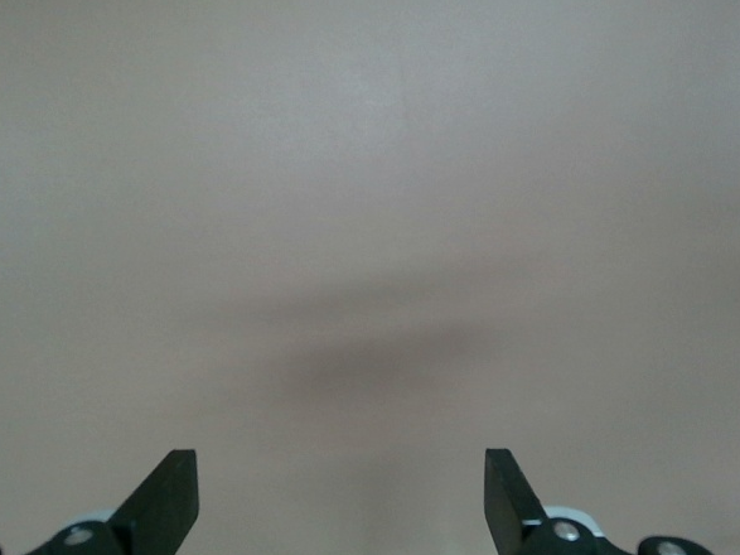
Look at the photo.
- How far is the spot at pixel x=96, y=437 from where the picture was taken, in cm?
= 61.2
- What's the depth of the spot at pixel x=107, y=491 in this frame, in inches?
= 24.7
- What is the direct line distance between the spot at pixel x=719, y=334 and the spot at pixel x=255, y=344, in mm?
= 565
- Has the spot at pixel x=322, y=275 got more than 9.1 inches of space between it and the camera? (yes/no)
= Yes
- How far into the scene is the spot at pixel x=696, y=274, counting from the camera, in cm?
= 57.4
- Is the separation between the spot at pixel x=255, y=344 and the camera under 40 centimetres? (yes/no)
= No
